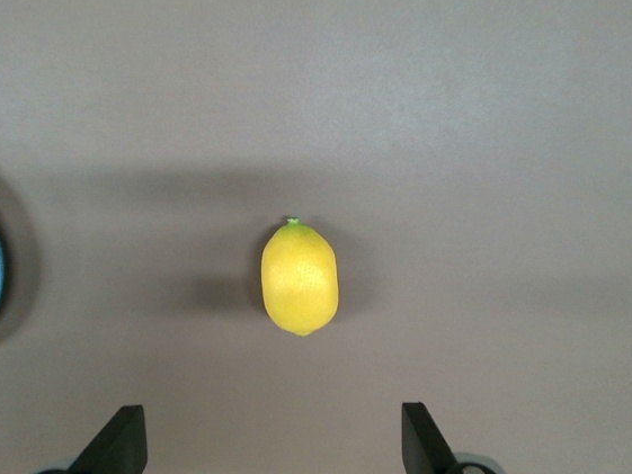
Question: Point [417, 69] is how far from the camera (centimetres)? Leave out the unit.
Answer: 34.0

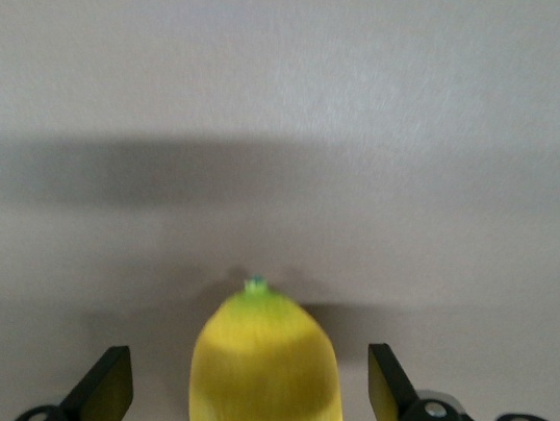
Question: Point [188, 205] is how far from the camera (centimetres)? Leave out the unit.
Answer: 17.2

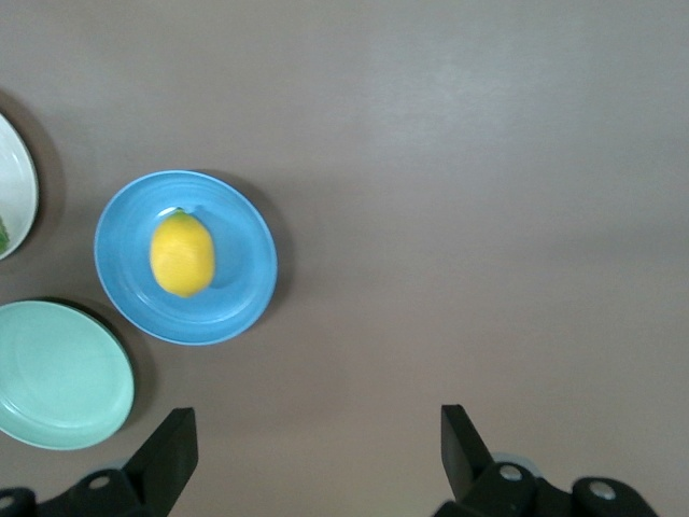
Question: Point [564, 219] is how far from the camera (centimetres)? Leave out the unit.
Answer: 46.0

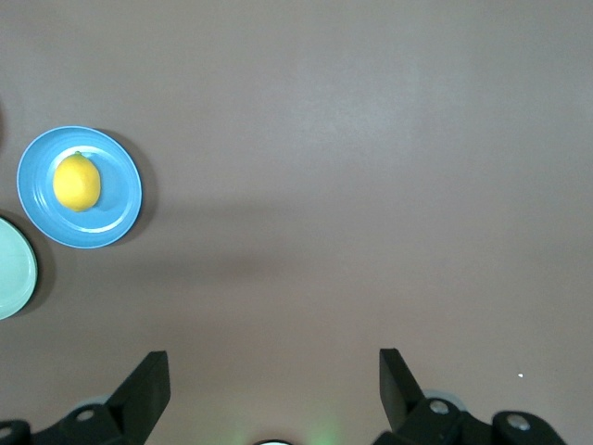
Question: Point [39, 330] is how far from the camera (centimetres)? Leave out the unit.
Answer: 64.7

